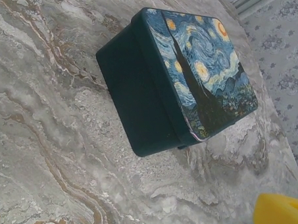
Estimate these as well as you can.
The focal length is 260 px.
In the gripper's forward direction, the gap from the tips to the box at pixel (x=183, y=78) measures 15.2 centimeters.
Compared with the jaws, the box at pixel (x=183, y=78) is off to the right.
